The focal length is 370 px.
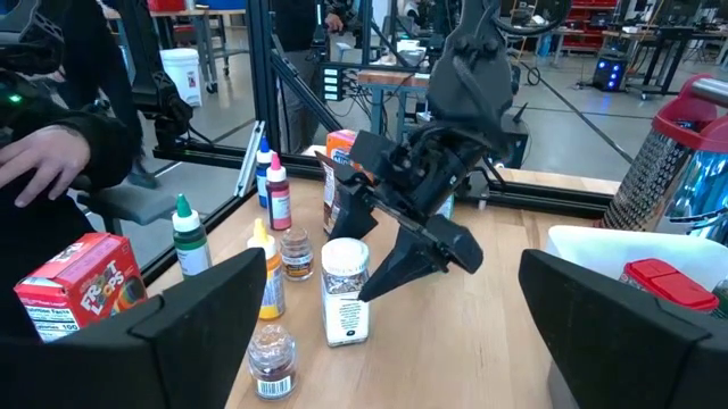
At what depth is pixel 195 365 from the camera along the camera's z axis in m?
0.07

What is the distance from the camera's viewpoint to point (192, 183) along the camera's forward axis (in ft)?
8.49

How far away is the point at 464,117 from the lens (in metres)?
0.28

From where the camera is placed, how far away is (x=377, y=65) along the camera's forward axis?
2.02m

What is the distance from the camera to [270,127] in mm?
710

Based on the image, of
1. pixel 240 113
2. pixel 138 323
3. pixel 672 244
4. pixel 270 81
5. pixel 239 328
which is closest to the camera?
pixel 138 323

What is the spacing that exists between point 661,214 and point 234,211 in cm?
61.4

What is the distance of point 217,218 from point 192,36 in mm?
4910

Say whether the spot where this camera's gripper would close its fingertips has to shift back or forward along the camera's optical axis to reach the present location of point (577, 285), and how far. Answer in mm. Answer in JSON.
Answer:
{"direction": "back", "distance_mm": 27}

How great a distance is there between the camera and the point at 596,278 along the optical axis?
0.08 metres

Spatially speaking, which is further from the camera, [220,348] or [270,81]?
[270,81]

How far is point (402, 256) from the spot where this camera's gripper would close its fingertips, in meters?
0.21

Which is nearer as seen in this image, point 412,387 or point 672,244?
point 412,387

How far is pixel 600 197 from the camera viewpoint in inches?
25.64

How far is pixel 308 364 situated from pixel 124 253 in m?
0.20

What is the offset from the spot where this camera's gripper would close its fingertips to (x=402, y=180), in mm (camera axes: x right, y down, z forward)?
(23, -37, 204)

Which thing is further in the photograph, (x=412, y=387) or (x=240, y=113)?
(x=240, y=113)

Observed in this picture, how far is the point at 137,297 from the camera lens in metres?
0.35

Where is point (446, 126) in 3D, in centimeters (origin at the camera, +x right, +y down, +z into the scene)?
(6.8, -6.1, 29.8)

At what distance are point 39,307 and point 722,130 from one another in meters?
0.67

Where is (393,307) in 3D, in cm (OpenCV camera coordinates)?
(3.6, 12.3, 42.9)

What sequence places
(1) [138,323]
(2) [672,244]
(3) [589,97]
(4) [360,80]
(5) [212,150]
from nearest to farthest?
(1) [138,323] < (2) [672,244] < (5) [212,150] < (4) [360,80] < (3) [589,97]

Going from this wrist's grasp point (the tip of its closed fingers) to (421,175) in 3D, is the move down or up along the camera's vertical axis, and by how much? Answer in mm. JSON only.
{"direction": "up", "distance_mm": 41}

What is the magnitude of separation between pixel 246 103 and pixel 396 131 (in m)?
1.70

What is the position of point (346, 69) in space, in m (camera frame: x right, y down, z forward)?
(-0.084, -0.710, 1.979)

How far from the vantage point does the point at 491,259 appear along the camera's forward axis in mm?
518

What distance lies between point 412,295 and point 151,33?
2.253 feet
